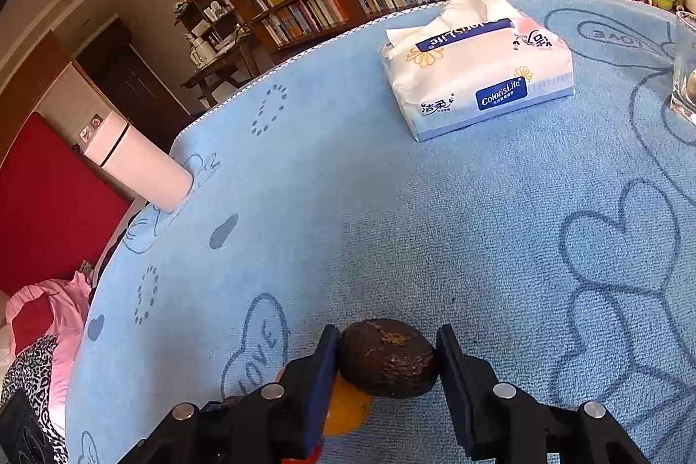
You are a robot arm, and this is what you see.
Do you know how wide the round dark-brown fruit is in cm? Just the number.
=> 3.6
